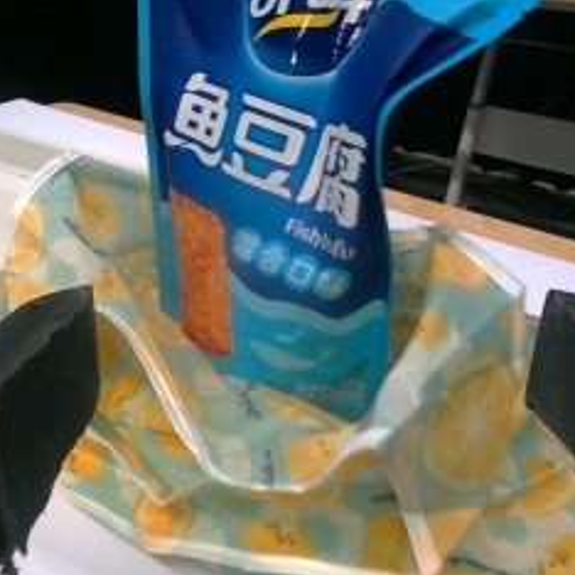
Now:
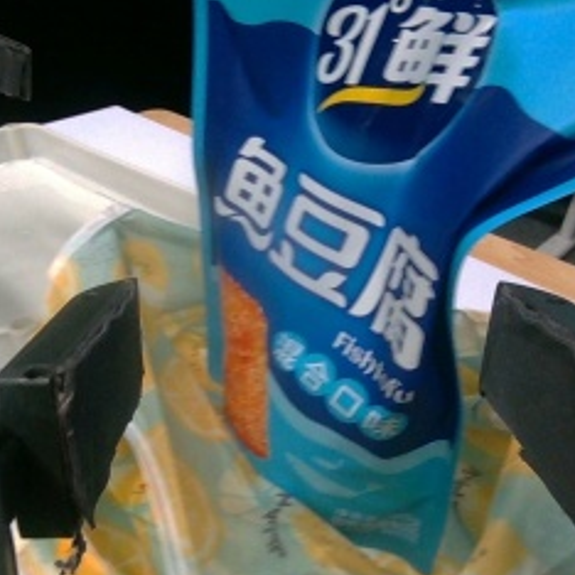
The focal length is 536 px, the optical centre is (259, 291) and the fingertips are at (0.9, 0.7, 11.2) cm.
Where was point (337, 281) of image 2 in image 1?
[283, 177]
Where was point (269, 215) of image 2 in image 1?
[217, 135]
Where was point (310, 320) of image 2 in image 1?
[263, 214]
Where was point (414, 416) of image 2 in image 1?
[355, 273]
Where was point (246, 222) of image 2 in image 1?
[196, 146]
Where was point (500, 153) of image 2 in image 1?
[401, 45]
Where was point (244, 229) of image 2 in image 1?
[195, 153]
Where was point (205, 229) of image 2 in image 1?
[153, 165]
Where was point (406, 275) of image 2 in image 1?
[339, 154]
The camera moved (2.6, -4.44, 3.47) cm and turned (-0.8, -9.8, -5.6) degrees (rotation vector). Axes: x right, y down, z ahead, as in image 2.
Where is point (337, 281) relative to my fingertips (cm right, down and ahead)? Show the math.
Match in image 1: (283, 177)
Lens distortion: small
Corrected for the turn = (283, 177) rotated by (0.8, 9.8, 5.6) degrees = (388, 174)
Shift in y = 174 - 281 = -107 px
Pixels from centre = 174 - 291 = -117 px
Depth = (focal length × move down - pixels from centre × move ahead) / shift = (536 × (-4.44) - (-117) × 3.47) / (-107) = (-2379.84 - (-405.99)) / (-107) = -1973.85 / (-107) = 18.4 cm
Right of the camera = (x - centre x) × depth / focal length = (337 - 259) × 18.4 / 536 = 2.7 cm
Down from the camera = (y - centre y) × depth / focal length = (281 - 291) × 18.4 / 536 = -0.3 cm
Offset = (right, down, depth) - fingertips = (2.7, -0.3, 18.4) - (0.9, 0.7, 11.2) = (1.8, -1.0, 7.2) cm
Between the fingers? no
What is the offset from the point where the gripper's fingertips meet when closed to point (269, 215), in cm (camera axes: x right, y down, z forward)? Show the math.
Match in image 1: (217, 135)
Lens distortion: small
Corrected for the turn = (217, 135) rotated by (0.8, 9.8, 5.6) degrees = (325, 127)
Shift in y = 127 - 215 = -88 px
Pixels from centre = 127 - 291 = -164 px
Depth = (focal length × move down - pixels from centre × move ahead) / shift = (536 × (-4.44) - (-164) × 3.47) / (-88) = (-2379.84 - (-569.08)) / (-88) = -1810.76 / (-88) = 20.6 cm
Right of the camera = (x - centre x) × depth / focal length = (269 - 259) × 20.6 / 536 = 0.4 cm
Down from the camera = (y - centre y) × depth / focal length = (215 - 291) × 20.6 / 536 = -2.9 cm
Offset = (right, down, depth) - fingertips = (0.4, -2.9, 20.6) - (0.9, 0.7, 11.2) = (-0.5, -3.6, 9.4) cm
Between the fingers? no
